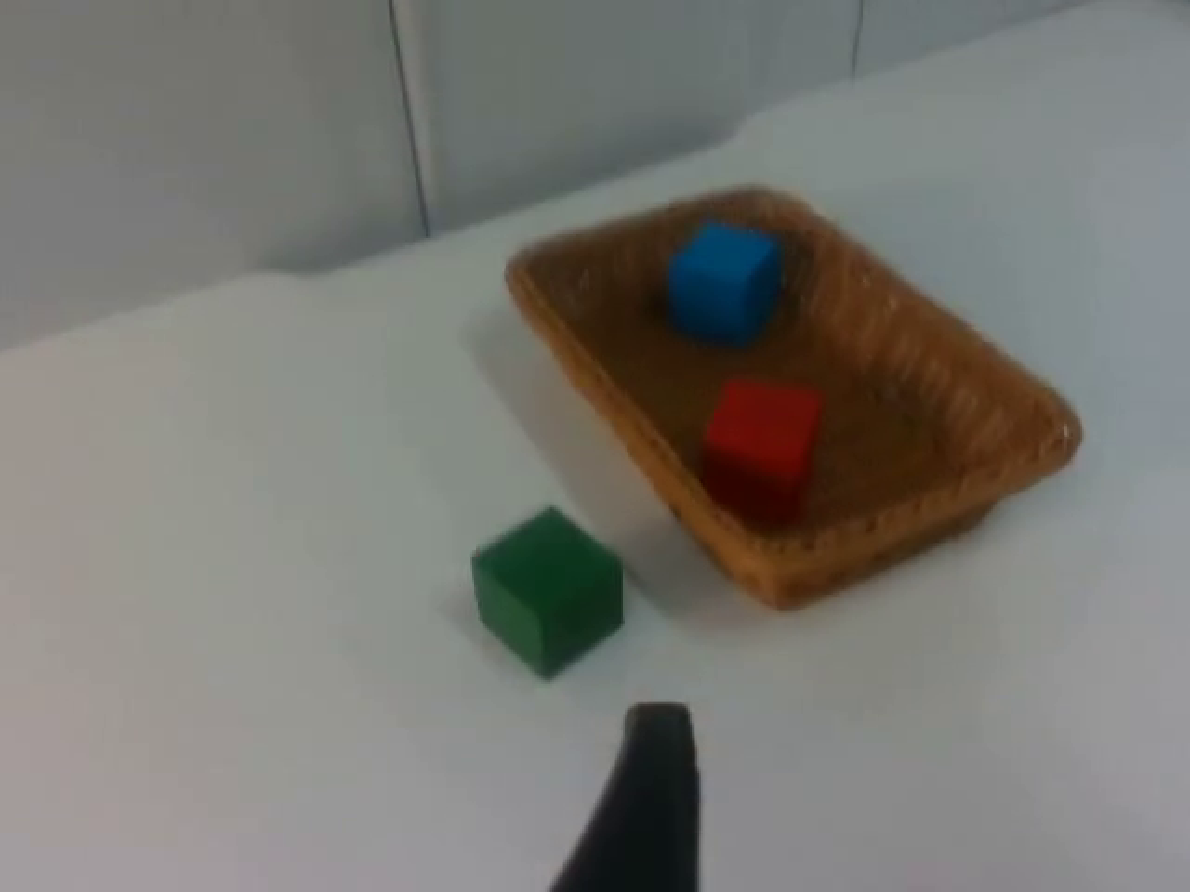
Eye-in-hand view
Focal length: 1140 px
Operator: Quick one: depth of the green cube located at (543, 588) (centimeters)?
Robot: about 49.7 cm
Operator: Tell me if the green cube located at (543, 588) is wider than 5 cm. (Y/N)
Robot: Y
